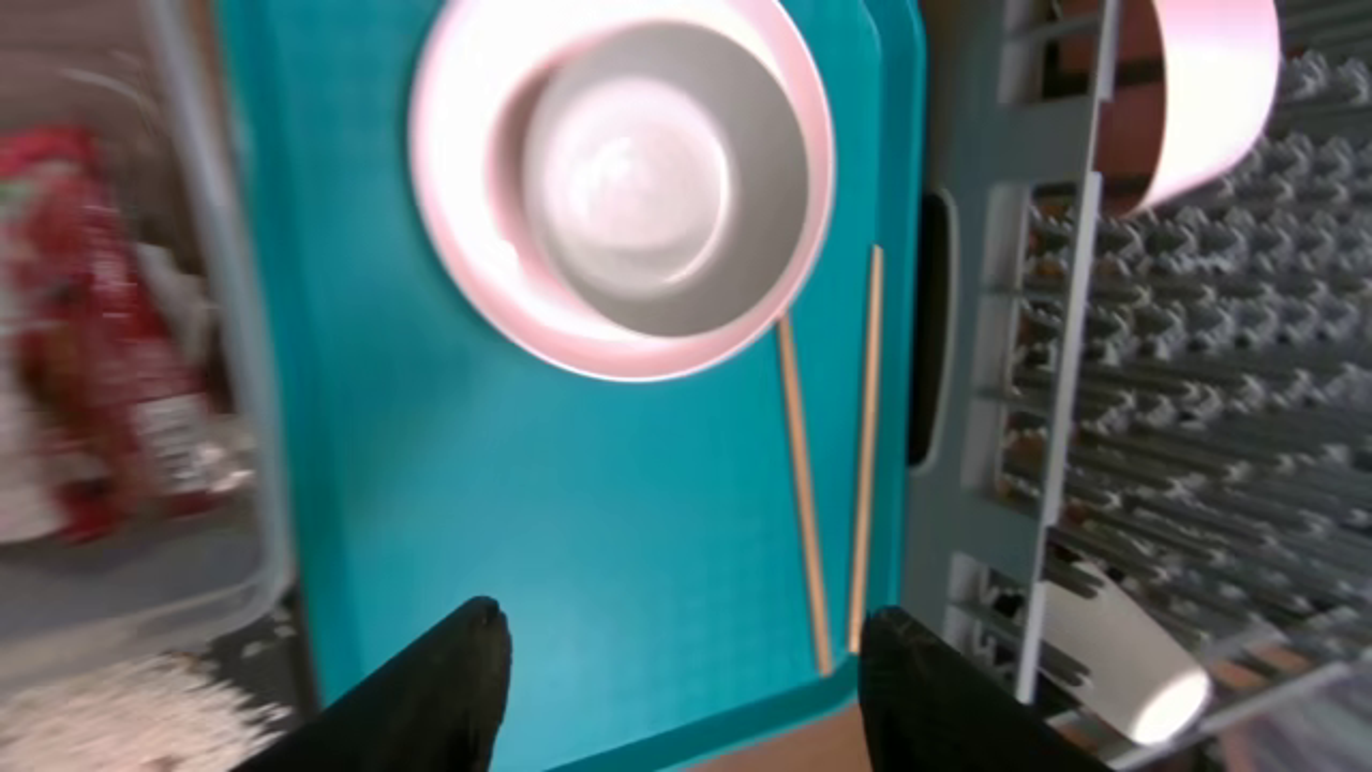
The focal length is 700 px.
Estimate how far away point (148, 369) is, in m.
0.23
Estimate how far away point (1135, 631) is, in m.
0.39
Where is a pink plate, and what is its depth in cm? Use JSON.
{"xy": [494, 54], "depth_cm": 27.4}
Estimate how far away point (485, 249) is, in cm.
28.8
